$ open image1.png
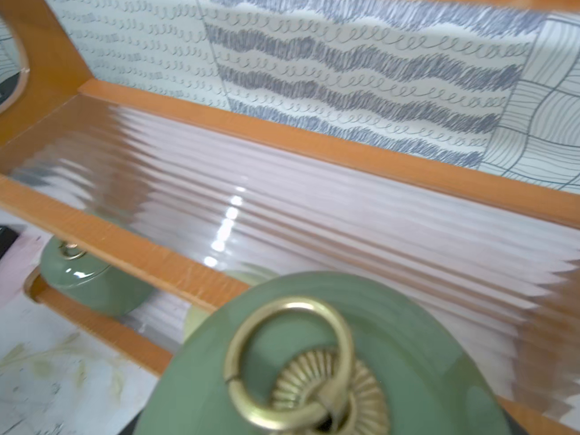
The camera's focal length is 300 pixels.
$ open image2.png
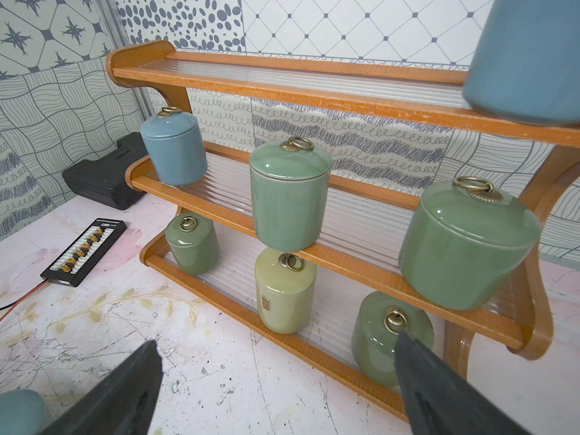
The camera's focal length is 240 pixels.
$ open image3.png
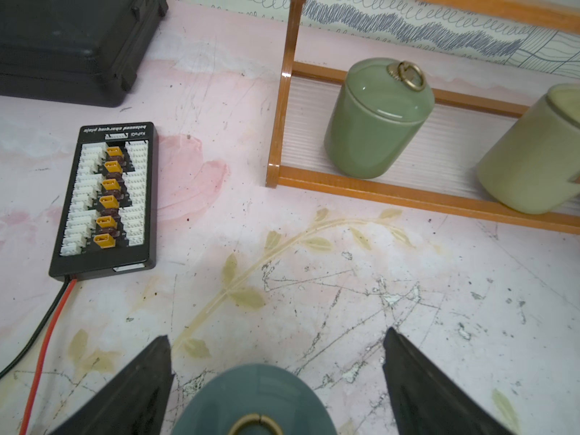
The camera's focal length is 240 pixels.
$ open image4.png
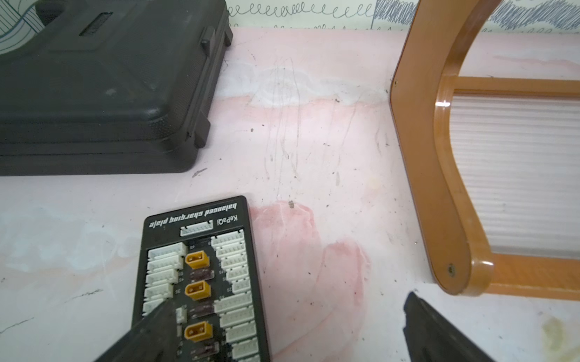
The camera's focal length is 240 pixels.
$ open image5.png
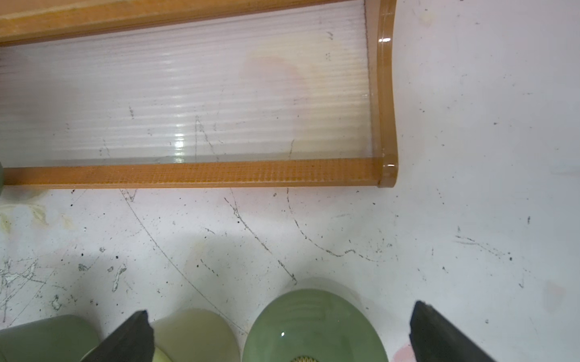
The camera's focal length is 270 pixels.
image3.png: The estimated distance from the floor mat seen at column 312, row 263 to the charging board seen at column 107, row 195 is 186 millimetres.
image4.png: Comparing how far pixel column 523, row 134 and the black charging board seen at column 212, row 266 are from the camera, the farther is pixel column 523, row 134.
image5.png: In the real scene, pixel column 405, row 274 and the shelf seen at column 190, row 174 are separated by 192 millimetres, point to point.
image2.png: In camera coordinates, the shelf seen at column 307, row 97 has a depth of 203 millimetres.
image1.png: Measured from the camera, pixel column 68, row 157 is 267 millimetres away.
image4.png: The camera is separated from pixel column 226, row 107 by 247 millimetres.
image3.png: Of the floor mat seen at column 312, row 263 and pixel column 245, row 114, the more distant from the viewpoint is pixel column 245, row 114.
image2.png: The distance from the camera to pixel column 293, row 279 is 291 millimetres.
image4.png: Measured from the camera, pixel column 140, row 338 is 74 millimetres away.
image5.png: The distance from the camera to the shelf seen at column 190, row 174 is 233 millimetres.
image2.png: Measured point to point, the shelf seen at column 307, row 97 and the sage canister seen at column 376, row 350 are 242 millimetres apart.
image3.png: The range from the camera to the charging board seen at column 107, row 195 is 200 millimetres.
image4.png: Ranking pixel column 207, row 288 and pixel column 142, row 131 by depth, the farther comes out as pixel column 142, row 131.
